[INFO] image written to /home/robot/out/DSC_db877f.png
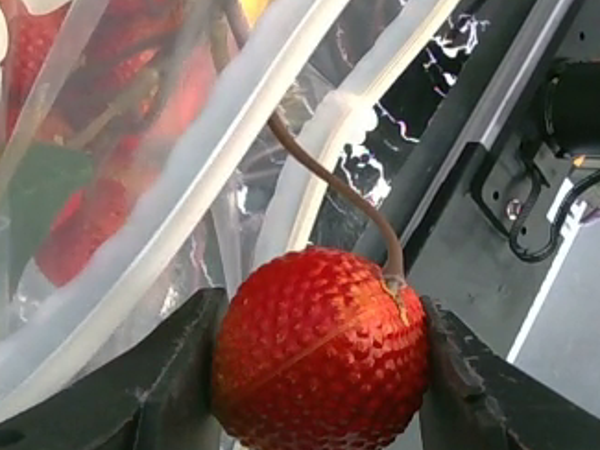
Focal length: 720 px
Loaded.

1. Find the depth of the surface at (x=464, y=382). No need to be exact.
95 millimetres
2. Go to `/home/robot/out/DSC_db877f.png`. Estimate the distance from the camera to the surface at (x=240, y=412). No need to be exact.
121 millimetres
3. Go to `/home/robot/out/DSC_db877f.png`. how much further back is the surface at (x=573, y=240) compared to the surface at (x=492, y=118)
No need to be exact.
77 millimetres
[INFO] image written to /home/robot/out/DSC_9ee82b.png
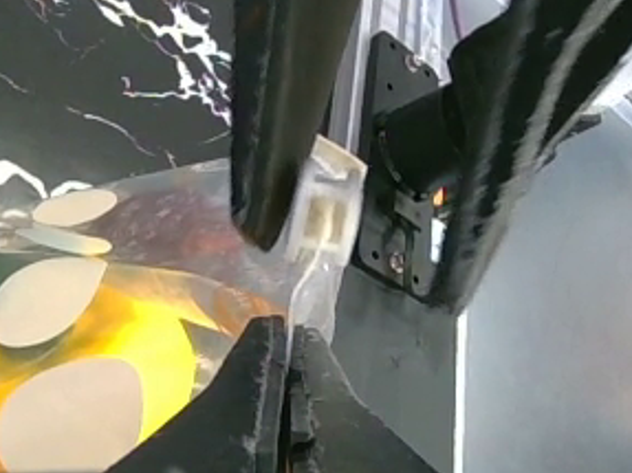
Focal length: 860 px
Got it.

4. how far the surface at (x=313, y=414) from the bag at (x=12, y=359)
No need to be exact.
96 millimetres
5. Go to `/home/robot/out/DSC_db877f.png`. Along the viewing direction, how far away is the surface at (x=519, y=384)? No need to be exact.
93 millimetres
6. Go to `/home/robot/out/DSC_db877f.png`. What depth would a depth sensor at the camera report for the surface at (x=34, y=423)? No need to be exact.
79 millimetres
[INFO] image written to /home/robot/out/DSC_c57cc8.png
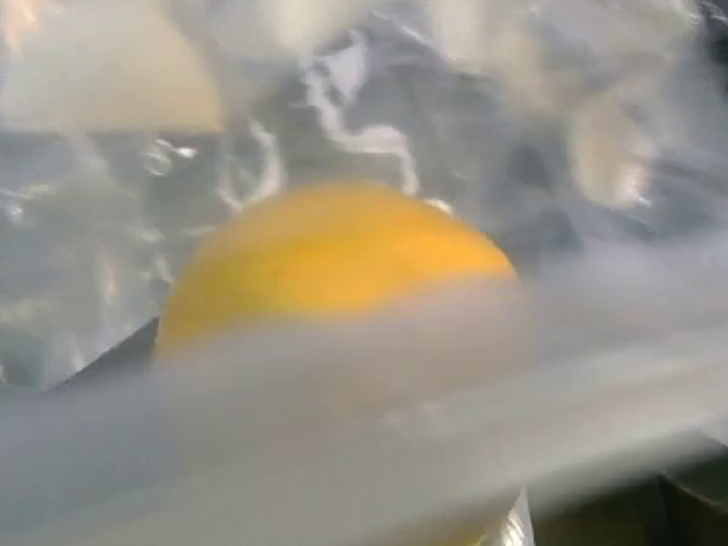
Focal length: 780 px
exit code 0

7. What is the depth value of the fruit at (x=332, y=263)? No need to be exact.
100 millimetres
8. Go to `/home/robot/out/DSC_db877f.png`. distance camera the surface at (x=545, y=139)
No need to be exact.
477 millimetres
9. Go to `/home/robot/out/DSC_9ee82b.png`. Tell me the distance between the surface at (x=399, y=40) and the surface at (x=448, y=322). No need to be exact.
226 millimetres
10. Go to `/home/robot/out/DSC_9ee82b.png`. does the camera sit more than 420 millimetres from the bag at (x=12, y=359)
no
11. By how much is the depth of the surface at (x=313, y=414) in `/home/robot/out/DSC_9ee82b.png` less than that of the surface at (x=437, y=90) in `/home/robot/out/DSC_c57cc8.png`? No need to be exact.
136 millimetres
